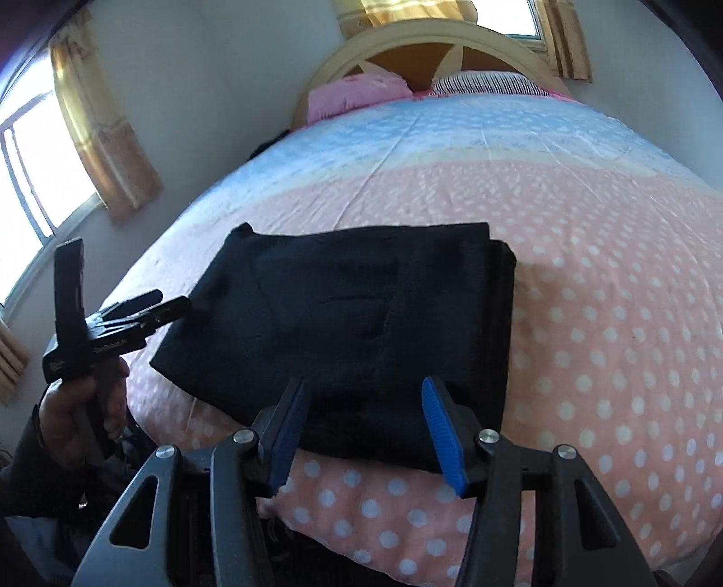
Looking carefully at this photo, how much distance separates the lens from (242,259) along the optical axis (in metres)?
0.247

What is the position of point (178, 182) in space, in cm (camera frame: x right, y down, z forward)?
(-122.7, -84.8, 137.7)

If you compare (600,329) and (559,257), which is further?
(559,257)

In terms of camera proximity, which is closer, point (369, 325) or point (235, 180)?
point (369, 325)

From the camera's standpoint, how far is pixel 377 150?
50.9 cm

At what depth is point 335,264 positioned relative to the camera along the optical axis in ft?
0.622

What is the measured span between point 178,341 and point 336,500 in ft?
0.640

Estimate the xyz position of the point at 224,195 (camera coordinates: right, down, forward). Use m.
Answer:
(-0.413, -0.339, 0.691)

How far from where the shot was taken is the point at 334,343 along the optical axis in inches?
6.18

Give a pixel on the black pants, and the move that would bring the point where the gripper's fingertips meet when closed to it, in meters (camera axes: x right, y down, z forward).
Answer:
(352, 325), offset (-0.008, -0.028, 0.029)

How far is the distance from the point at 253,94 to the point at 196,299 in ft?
7.463

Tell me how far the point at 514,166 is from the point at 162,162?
191.5 centimetres

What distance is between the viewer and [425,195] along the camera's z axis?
0.299 meters

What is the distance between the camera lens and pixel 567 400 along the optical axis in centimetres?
11.2

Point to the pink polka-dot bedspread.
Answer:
(609, 339)

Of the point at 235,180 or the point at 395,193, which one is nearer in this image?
the point at 395,193

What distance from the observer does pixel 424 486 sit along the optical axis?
11.8 cm

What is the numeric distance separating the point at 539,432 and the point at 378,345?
3.83 inches

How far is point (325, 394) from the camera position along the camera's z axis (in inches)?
5.27
